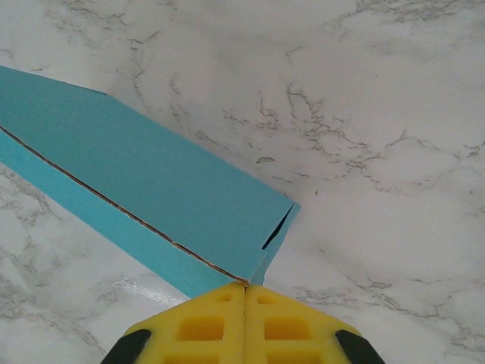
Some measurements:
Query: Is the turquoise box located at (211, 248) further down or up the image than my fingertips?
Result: up
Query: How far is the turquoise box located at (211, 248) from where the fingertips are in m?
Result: 0.026 metres
